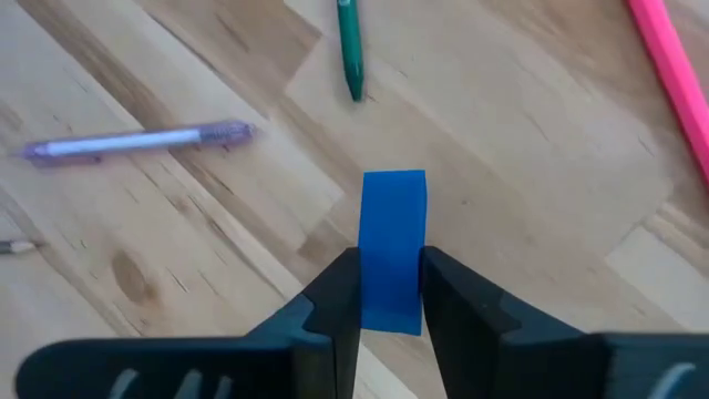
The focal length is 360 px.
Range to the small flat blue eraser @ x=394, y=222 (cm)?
10.7cm
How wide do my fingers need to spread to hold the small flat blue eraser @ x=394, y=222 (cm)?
1.7cm
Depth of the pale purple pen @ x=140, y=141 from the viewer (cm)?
17.3cm
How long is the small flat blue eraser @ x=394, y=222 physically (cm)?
4.7cm
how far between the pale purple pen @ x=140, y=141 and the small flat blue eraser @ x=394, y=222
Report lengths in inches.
5.5in
